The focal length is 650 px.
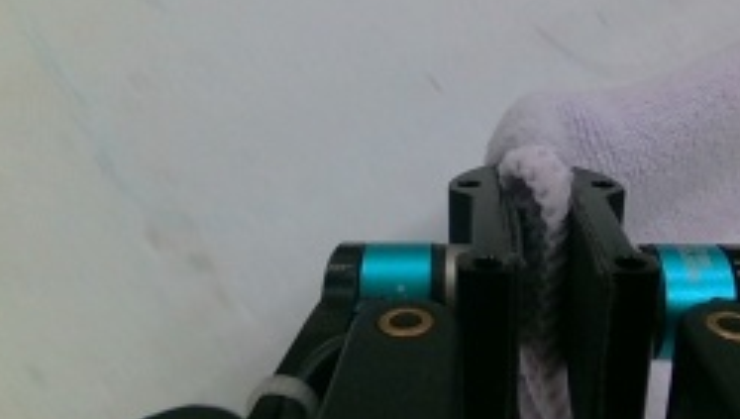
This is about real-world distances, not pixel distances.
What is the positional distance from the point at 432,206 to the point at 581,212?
0.267 feet

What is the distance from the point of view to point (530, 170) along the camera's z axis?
100mm

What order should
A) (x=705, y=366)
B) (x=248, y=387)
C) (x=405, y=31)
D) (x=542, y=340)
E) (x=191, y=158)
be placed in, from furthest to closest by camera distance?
1. (x=405, y=31)
2. (x=191, y=158)
3. (x=248, y=387)
4. (x=542, y=340)
5. (x=705, y=366)

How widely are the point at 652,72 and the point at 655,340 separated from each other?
5.54 inches

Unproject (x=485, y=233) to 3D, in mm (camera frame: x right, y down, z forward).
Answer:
(16, 3, 87)

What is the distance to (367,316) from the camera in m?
0.07

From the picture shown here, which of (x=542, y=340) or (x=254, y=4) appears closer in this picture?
(x=542, y=340)

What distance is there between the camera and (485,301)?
0.08 m

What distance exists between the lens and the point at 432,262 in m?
0.09

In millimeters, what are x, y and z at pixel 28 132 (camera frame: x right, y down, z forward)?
(-92, -21, 192)

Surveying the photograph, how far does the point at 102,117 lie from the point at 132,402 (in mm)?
84

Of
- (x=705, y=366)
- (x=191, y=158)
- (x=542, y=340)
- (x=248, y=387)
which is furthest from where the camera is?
(x=191, y=158)

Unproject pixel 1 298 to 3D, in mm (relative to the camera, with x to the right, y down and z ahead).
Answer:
(-85, 21, 165)

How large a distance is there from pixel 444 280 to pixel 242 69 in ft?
0.45

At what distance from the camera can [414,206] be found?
0.17 meters

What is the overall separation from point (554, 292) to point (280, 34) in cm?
14.3

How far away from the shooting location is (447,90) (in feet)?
0.63

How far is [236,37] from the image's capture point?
0.21 meters

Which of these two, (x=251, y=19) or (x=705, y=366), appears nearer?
(x=705, y=366)

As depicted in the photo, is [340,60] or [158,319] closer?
[158,319]

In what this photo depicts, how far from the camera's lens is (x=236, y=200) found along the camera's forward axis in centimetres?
17.6

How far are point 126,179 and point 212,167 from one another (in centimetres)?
2.2

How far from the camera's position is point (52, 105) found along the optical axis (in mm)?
196
